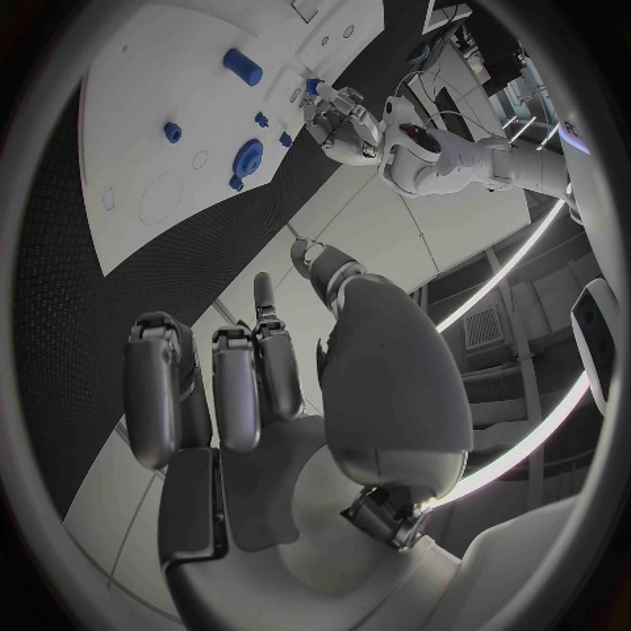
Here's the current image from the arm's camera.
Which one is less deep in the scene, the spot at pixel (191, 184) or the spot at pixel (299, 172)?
the spot at pixel (191, 184)
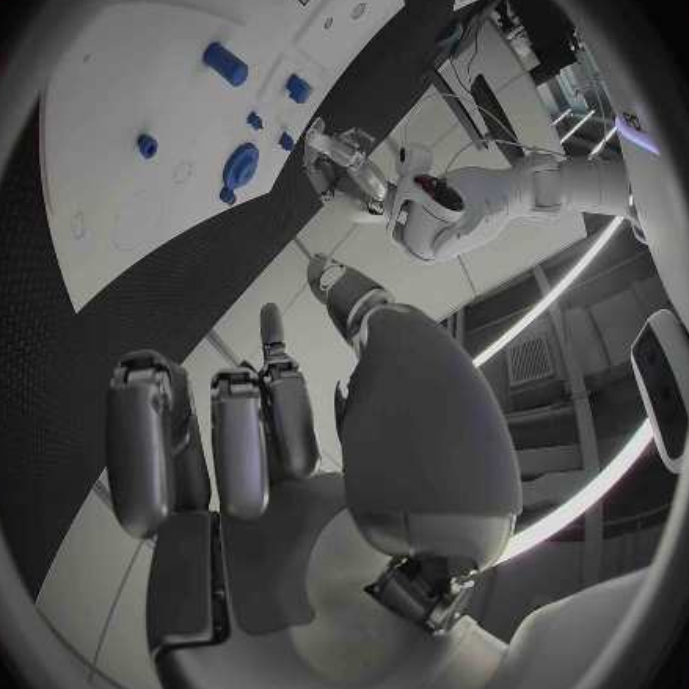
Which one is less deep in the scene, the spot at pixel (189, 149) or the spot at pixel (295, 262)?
the spot at pixel (189, 149)
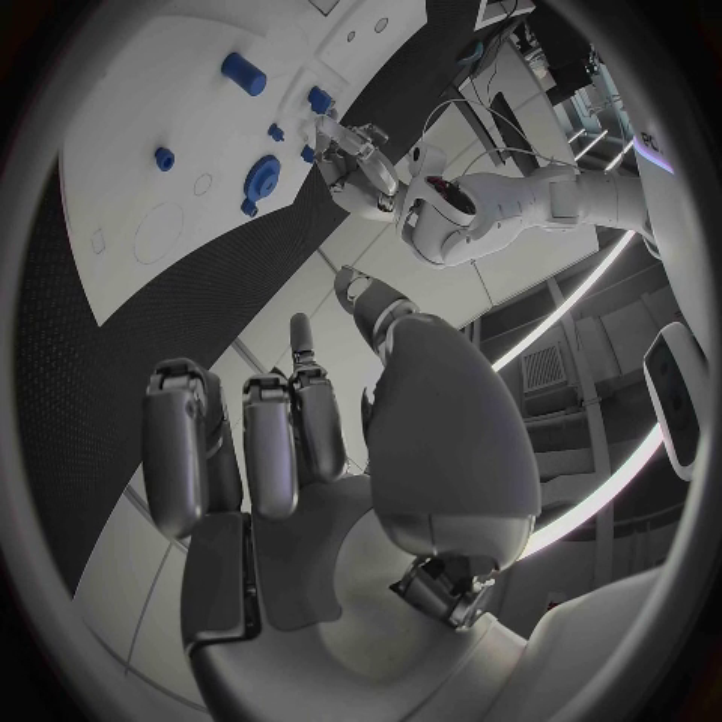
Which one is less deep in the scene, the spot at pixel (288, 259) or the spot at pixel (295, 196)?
the spot at pixel (295, 196)
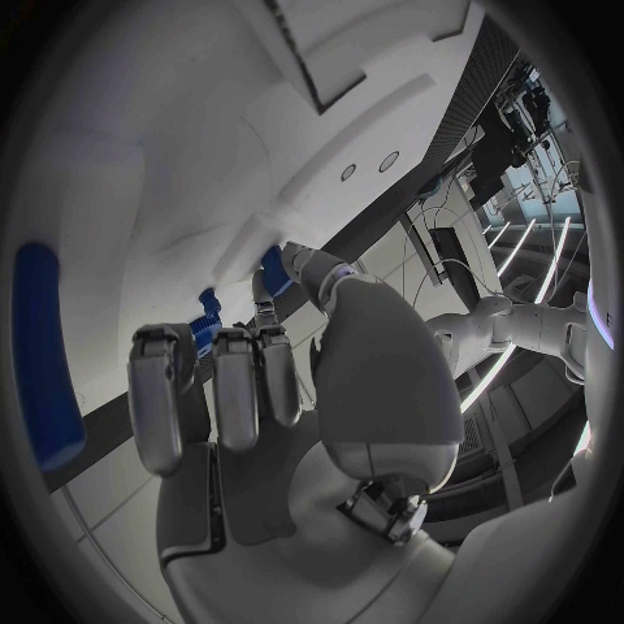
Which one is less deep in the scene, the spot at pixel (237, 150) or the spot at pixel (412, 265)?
the spot at pixel (237, 150)
